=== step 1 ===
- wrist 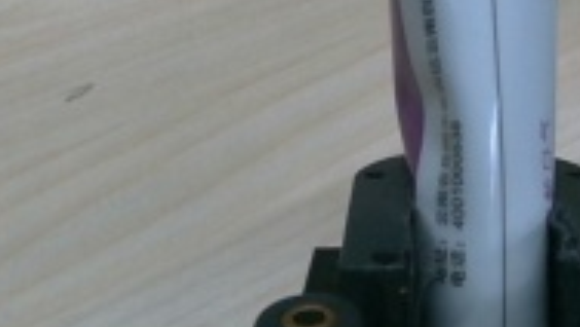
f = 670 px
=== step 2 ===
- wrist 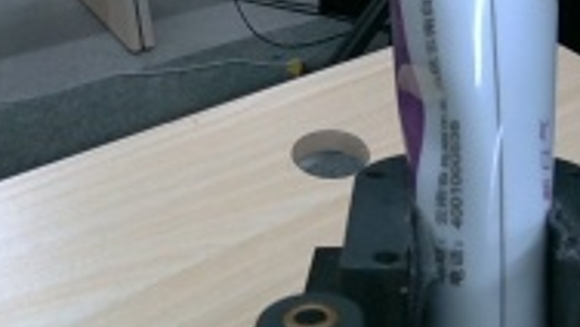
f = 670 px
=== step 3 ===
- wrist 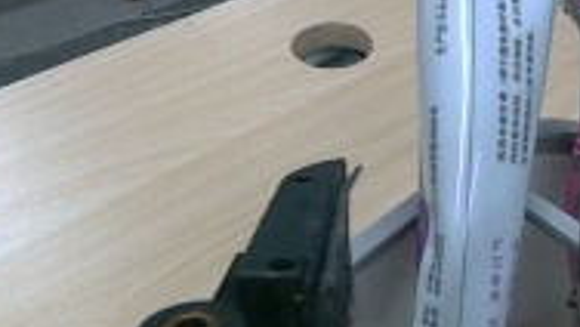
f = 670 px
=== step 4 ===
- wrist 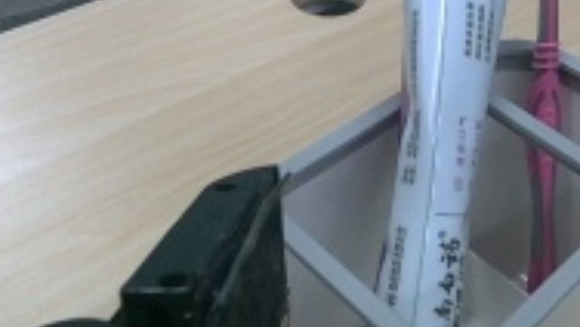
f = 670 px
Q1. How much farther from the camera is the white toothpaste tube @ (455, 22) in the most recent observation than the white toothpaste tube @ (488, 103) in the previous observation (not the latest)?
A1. 3.7 centimeters

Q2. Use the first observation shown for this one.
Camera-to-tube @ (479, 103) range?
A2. 8.1 centimeters

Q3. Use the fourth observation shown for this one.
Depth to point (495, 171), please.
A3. 21.2 centimeters

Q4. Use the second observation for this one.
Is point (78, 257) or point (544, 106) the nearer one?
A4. point (544, 106)

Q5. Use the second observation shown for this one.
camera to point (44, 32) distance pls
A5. 187.6 centimeters

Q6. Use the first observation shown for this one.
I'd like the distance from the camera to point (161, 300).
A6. 20.0 centimeters

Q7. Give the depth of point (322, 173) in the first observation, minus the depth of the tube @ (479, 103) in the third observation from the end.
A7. 13.1 centimeters

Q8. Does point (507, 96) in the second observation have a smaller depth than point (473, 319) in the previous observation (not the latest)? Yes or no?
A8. yes

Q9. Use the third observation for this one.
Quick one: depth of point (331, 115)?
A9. 36.6 centimeters

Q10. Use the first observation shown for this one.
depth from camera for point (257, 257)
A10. 20.3 centimeters

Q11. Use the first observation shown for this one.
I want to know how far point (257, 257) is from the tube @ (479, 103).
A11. 13.1 centimeters

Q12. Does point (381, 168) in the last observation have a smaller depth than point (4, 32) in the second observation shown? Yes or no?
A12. yes

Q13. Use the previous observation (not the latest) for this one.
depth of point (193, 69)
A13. 40.6 centimeters

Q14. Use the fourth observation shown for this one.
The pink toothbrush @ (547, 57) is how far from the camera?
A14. 20.6 centimeters

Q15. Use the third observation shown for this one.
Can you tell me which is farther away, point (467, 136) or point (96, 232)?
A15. point (96, 232)

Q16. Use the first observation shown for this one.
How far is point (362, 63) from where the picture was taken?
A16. 22.8 centimeters

